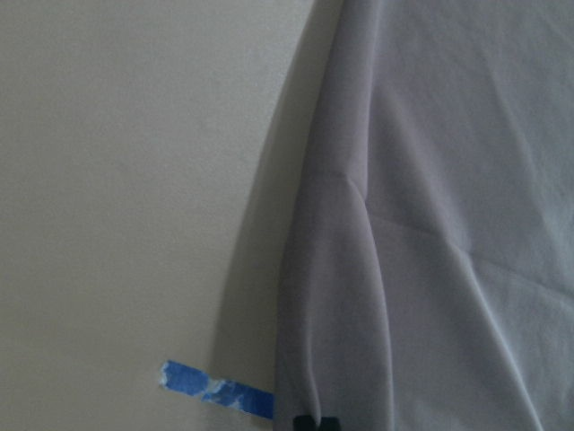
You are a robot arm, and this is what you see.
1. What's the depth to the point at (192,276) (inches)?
6.5 inches.
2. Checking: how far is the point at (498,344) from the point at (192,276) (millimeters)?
184 millimeters.
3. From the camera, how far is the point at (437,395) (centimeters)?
22.1 centimeters.
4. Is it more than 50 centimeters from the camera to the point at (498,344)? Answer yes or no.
No.
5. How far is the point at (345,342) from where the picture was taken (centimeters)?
16.8 centimeters.
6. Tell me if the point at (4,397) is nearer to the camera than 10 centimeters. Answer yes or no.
No.
